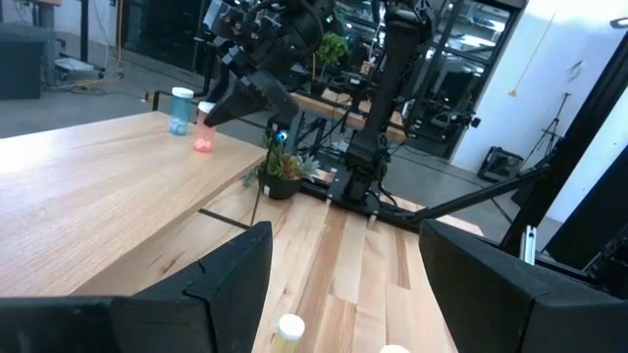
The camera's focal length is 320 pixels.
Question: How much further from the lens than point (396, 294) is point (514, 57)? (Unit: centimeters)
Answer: Approximately 339 cm.

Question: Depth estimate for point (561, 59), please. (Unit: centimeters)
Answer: The camera is 379 cm from point (561, 59).

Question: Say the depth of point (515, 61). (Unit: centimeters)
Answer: Close to 391 cm.

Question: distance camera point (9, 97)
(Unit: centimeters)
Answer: 249 cm from the camera.

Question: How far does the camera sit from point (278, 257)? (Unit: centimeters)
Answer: I'd estimate 50 cm.

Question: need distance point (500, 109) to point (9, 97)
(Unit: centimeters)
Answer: Approximately 511 cm.

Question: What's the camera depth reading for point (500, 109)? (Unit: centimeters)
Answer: Around 412 cm.

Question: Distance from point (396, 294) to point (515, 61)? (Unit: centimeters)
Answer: ~444 cm

